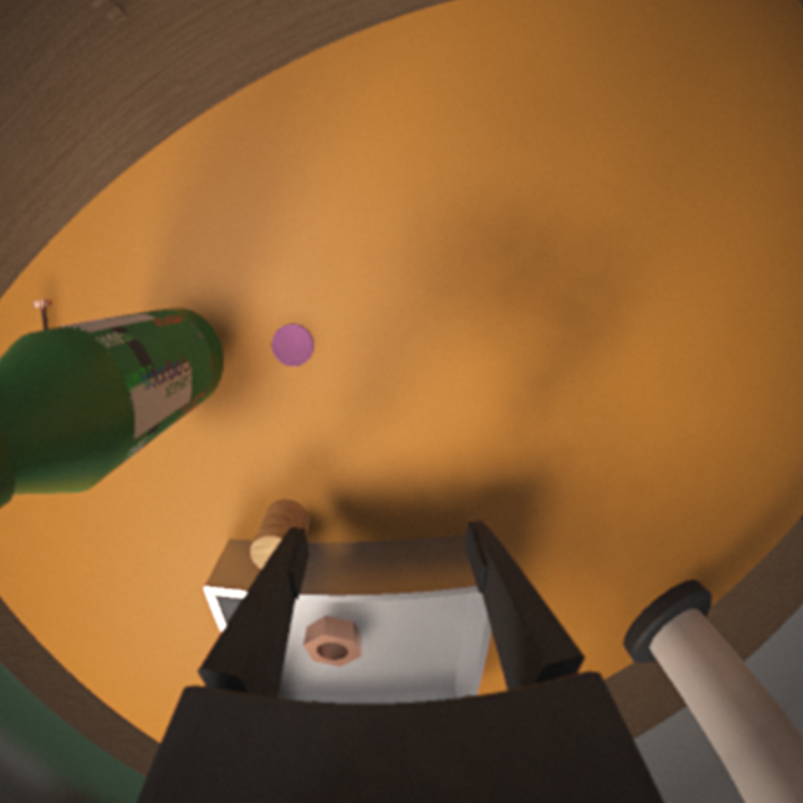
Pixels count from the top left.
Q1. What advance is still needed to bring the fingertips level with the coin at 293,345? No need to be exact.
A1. 4 centimeters.

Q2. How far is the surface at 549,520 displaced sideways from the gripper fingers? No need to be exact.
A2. Right 10 centimeters.

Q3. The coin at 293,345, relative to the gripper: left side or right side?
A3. Left.

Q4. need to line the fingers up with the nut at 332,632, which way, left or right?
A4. Left.

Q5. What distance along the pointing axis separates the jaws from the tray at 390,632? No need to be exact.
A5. 4 centimeters.

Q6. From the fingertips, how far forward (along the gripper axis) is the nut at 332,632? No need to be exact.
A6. 2 centimeters.

